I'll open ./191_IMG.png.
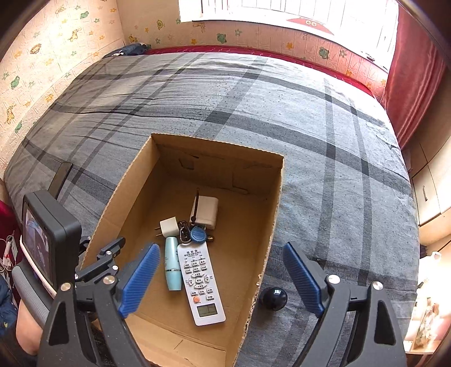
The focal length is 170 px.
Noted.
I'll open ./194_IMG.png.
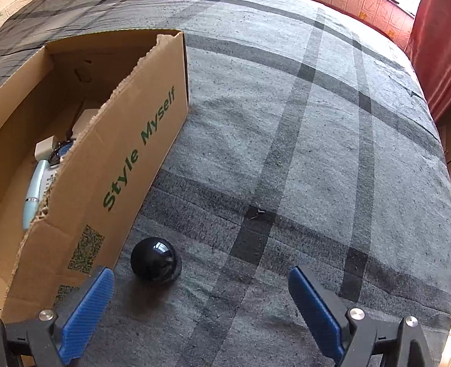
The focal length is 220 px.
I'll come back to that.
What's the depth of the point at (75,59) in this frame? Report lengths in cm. 21.1 cm
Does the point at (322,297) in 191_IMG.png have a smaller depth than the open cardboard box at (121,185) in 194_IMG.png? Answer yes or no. yes
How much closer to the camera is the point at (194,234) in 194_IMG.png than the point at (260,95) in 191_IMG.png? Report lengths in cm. 28.9 cm
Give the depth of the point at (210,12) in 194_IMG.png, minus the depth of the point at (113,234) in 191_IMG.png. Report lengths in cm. 22.6 cm
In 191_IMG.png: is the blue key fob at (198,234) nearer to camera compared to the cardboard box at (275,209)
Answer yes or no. no
